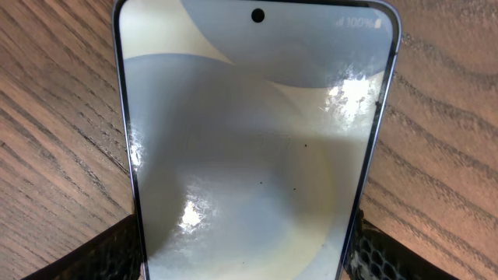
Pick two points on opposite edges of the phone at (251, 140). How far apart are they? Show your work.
True size ≈ 7.5 cm
Endpoints: (127, 140), (375, 140)
Size in pixels = 375 - 127 = 248 px
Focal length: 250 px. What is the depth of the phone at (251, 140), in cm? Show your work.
Depth = focal length × true size / size in pixels = 250 × 7.5 / 248 = 7.6 cm
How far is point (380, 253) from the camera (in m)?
0.073
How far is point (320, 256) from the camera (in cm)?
9.1
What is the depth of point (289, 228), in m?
0.086
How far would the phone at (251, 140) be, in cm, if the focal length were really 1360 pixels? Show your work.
Depth = focal length × true size / size in pixels = 1360 × 7.5 / 248 = 41.1 cm
